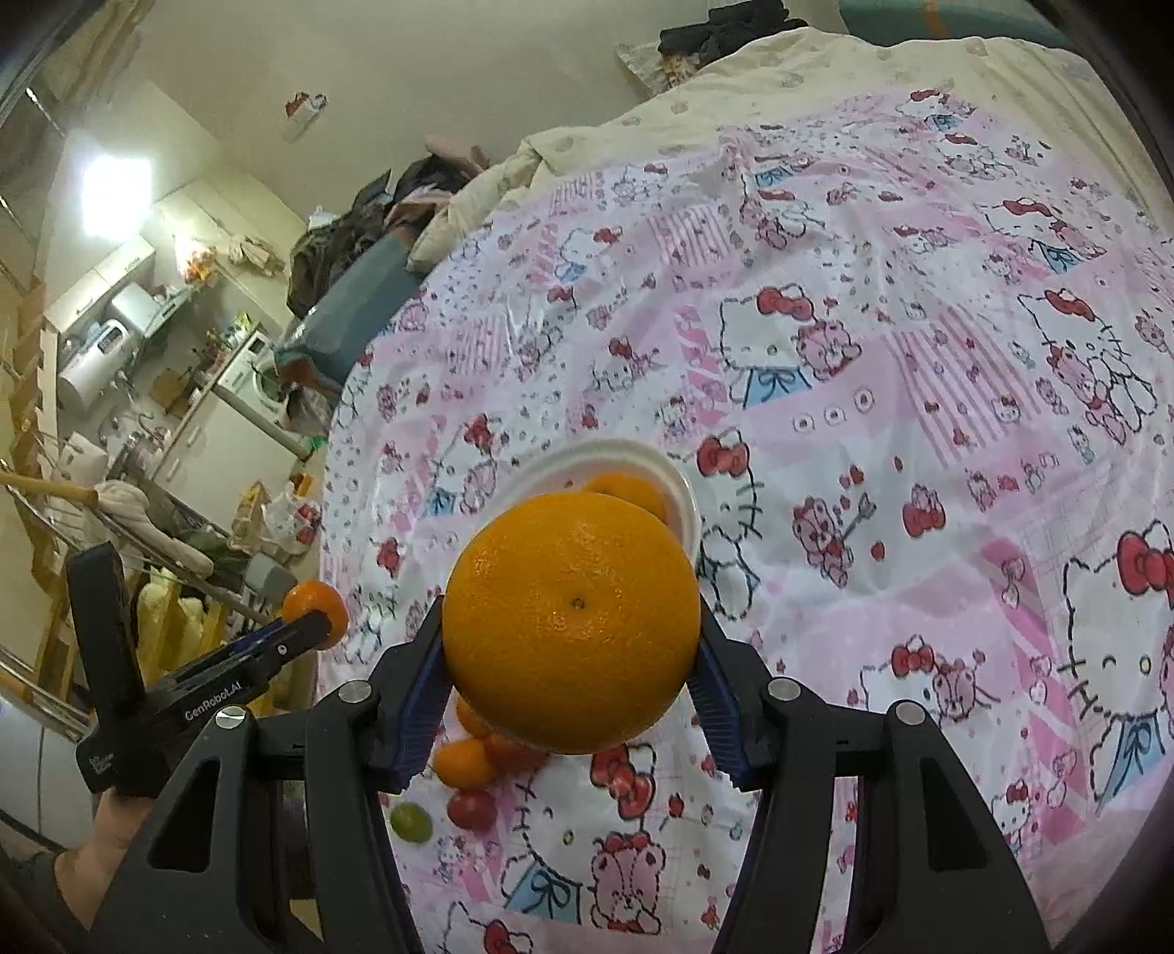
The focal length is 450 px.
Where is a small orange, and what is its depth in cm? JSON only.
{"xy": [646, 492], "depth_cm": 28.8}
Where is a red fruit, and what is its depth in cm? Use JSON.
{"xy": [470, 809], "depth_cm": 23.3}
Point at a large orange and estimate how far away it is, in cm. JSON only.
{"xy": [572, 604], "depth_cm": 8.8}
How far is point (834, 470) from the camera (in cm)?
23.5
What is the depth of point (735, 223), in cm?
39.5
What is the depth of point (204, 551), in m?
1.743
